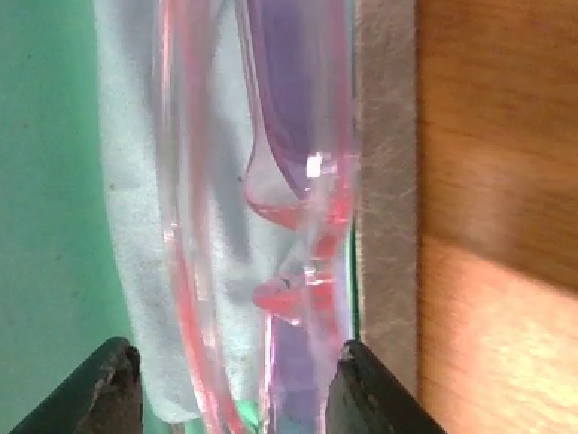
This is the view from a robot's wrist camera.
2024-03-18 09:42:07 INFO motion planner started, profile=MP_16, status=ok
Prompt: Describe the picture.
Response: A close-up shows folded pink-purple sunglasses lying over a pale blue-grey cloth, with a green surface on the left, brown wood on the right and black gripper fingers at the bottom.

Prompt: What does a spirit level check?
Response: A spirit level checks whether a surface is level or upright.

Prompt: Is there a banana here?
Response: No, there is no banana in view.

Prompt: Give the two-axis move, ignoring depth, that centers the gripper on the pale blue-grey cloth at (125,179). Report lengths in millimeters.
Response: left: 24, then up: 12

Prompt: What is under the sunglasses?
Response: A pale blue-grey cloth

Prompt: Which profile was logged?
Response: The logged profile is MP_16.

